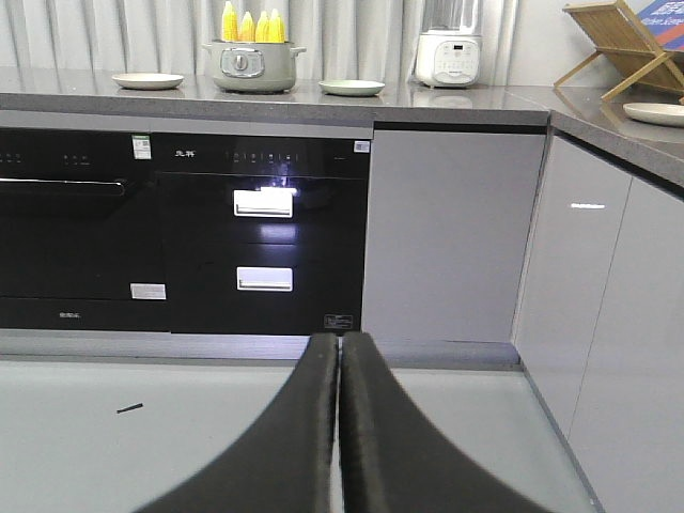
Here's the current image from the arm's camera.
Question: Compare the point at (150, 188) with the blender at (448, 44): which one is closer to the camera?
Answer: The point at (150, 188) is closer to the camera.

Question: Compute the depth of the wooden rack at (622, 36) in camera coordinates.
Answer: 1.56 m from the camera.

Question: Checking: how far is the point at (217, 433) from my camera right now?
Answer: Roughly 1.41 m.

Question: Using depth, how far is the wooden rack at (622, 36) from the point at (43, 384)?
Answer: I'd say 1.99 m.

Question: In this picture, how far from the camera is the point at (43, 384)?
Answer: That's 1.59 m.

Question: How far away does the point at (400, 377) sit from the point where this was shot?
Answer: About 1.65 m.

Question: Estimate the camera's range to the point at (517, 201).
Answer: About 1.48 m from the camera.

